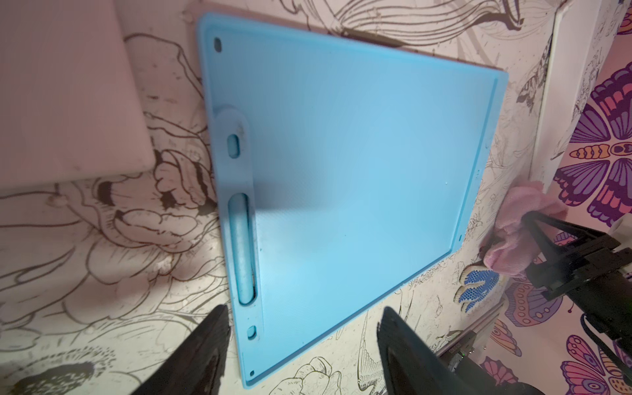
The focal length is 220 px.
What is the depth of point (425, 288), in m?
0.265
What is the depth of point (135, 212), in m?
0.086
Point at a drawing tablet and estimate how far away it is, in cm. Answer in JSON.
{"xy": [352, 129], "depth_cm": 13.1}
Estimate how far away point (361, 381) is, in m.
0.243
